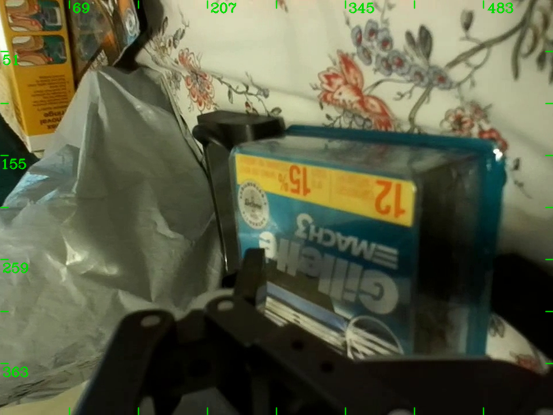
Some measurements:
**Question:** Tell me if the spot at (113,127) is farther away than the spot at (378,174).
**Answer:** Yes.

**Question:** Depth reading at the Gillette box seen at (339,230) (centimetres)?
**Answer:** 13.3 cm.

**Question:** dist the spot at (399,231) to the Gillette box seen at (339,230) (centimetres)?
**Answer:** 2.1 cm.

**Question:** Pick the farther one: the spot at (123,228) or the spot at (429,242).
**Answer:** The spot at (123,228).

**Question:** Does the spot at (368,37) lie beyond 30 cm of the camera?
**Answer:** No.

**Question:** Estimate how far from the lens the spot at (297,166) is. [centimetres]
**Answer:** 14.0 cm.

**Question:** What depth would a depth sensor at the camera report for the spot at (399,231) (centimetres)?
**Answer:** 11.7 cm.

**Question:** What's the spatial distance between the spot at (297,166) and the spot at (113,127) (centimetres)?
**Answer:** 17.0 cm.

